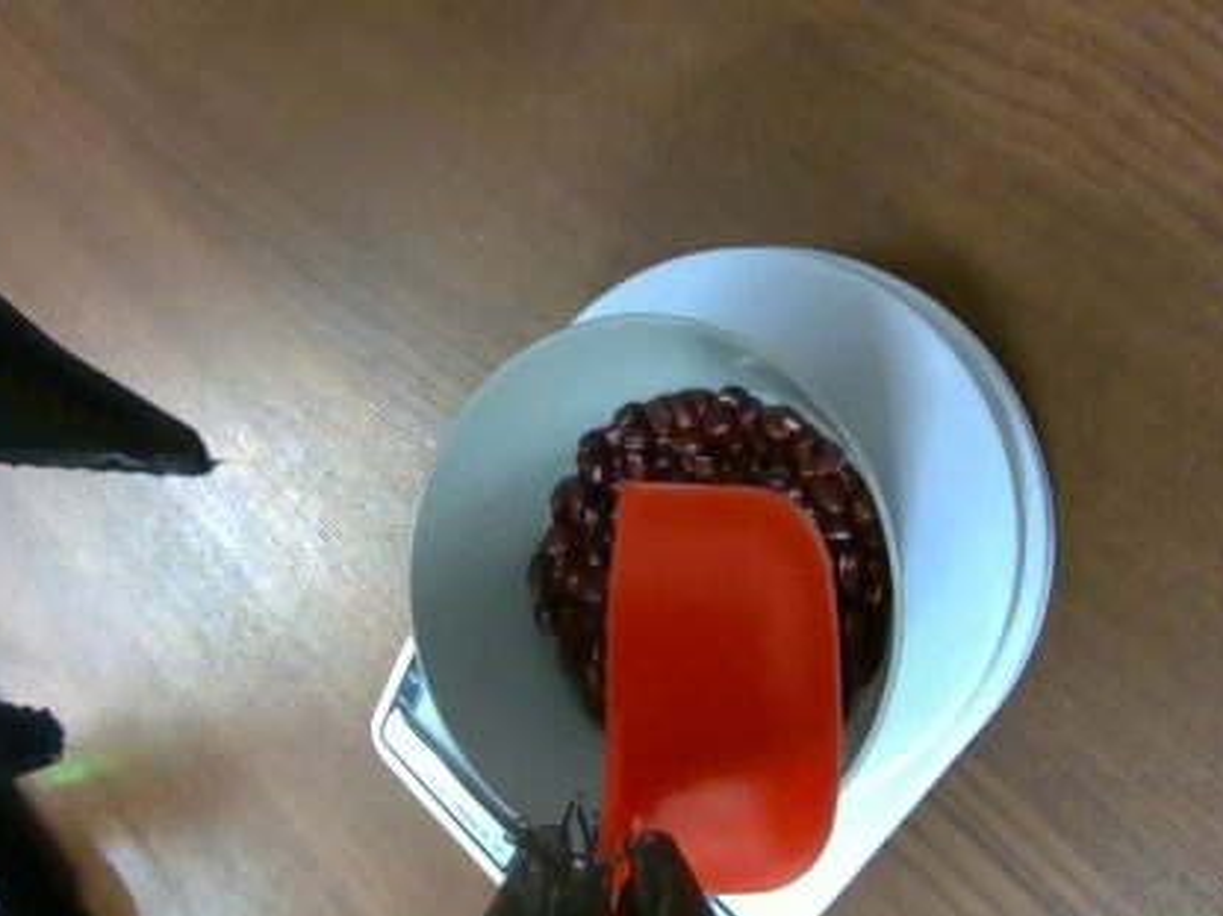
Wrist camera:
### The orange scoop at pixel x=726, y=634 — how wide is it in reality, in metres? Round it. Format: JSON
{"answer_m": 0.03}

